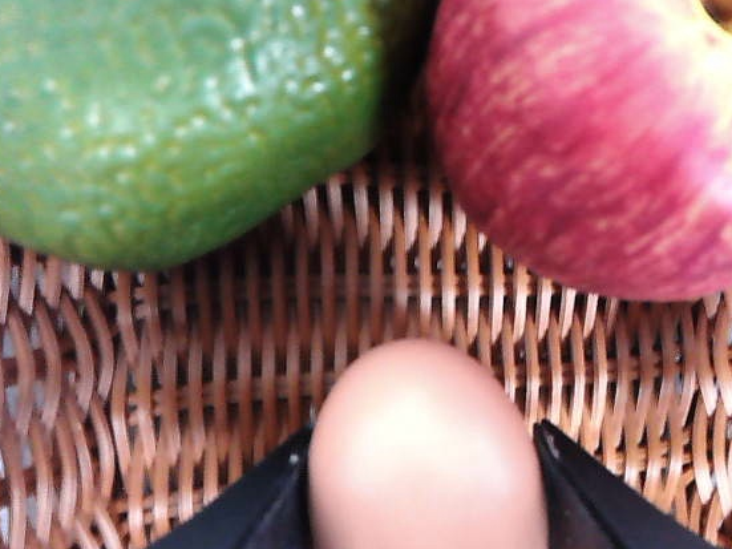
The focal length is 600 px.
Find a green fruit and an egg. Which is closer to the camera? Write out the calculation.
Green fruit: pixel (169, 109), depth ≈ 7.6 cm
Egg: pixel (429, 501), depth ≈ 9.8 cm
Depths: 7.6 < 9.8
Closer to the camera: green fruit
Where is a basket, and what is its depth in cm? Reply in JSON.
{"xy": [142, 388], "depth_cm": 13.0}
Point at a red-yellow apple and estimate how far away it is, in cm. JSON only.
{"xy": [638, 129], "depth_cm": 6.5}
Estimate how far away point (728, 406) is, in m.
0.13
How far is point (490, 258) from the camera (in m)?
0.13
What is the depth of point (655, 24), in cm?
6.3
